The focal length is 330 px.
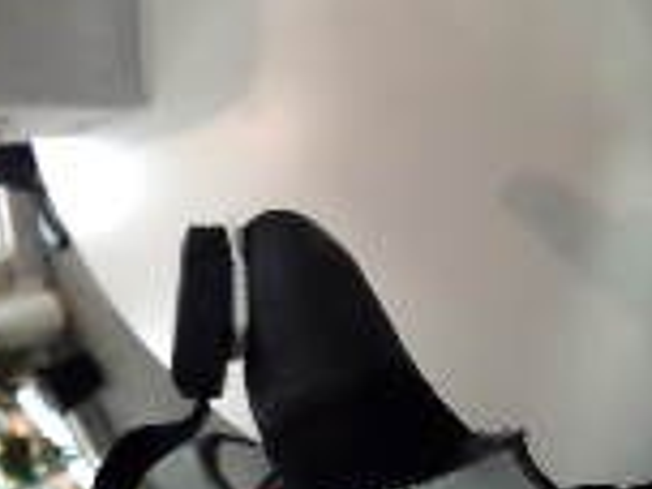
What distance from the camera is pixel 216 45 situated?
0.495ft

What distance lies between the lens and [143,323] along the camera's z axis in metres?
0.260

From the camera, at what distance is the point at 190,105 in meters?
0.170

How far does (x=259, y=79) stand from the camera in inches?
6.00

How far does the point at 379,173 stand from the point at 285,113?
5.4 centimetres

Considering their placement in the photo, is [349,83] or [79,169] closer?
[349,83]

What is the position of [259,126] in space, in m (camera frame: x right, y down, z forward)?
(-0.032, -0.060, 0.162)

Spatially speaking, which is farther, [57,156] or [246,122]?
[57,156]

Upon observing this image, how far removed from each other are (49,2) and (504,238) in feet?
0.846

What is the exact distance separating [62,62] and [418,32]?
0.184 metres

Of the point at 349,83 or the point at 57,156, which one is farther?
the point at 57,156

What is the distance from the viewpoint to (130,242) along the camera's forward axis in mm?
229

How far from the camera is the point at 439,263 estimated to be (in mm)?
159

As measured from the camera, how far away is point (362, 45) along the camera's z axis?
0.133 meters

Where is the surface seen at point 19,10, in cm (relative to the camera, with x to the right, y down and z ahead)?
(-15.0, -11.2, 8.9)

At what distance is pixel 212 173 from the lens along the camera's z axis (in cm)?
18.1

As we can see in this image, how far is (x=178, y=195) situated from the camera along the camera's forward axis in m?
0.196

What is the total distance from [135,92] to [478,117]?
193 millimetres

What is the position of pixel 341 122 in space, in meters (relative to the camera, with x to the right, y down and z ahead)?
(0.009, -0.055, 0.149)

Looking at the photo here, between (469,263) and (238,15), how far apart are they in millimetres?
166

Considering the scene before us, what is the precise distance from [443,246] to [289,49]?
0.116 m
